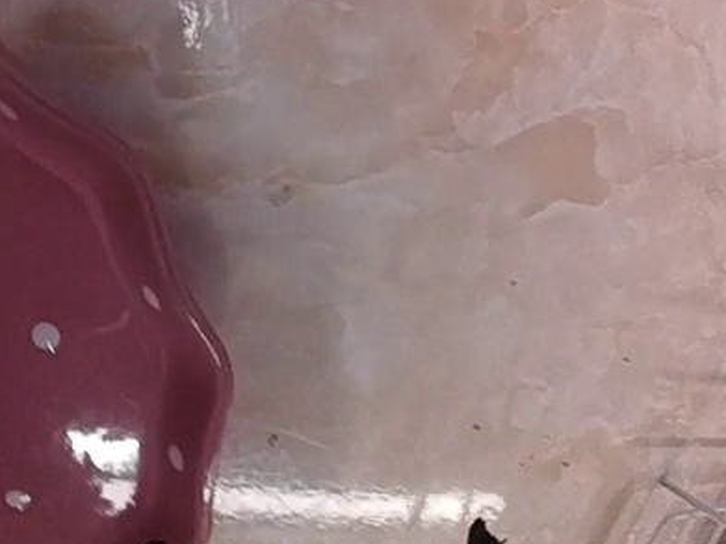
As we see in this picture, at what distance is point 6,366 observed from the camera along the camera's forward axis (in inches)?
5.61

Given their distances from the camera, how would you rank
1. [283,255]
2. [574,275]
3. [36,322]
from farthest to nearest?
[574,275]
[283,255]
[36,322]

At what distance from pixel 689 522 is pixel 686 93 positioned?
0.201m

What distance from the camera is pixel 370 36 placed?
15.1cm

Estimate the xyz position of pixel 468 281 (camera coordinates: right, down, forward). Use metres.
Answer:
(0.030, 0.003, 0.183)

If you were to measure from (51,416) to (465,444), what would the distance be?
12.5cm

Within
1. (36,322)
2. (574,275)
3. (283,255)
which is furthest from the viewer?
(574,275)

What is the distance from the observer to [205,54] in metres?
0.141

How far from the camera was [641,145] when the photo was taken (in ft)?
0.616

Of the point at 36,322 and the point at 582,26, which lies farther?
the point at 582,26

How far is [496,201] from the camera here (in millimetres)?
177

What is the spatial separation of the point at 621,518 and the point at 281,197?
199 millimetres

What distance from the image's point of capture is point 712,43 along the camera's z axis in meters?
0.185

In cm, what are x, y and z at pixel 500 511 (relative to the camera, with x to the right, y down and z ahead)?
(5.0, 8.5, 22.1)

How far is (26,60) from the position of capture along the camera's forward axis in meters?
0.128

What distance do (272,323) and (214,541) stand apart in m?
0.075

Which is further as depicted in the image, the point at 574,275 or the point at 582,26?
the point at 574,275

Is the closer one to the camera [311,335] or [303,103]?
[303,103]

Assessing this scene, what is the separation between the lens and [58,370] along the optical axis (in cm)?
14.7

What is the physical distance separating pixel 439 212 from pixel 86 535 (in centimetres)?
13.5

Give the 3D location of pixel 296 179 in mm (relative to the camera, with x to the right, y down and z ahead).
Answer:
(-16, -23, 158)

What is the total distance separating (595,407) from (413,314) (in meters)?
0.085

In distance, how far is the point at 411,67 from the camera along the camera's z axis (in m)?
0.157
